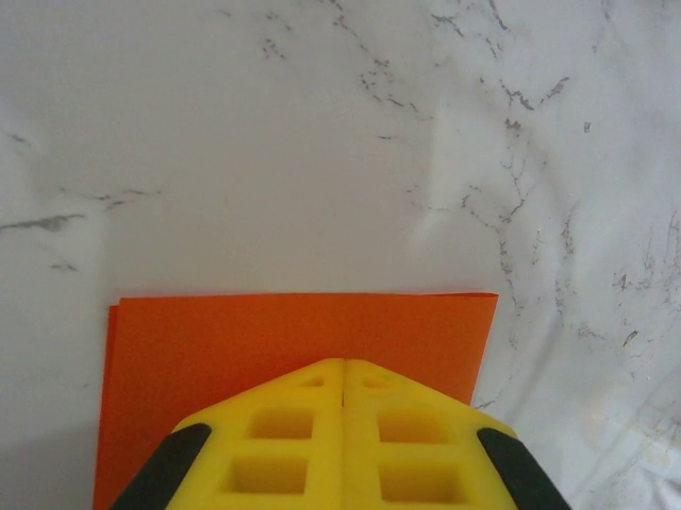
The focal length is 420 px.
Would the gripper have to move left or right to meet the orange paper near (183,355)? Answer: left
How far off is the orange paper near (183,355) from whoever took this picture, in cm? Answer: 7.1 cm
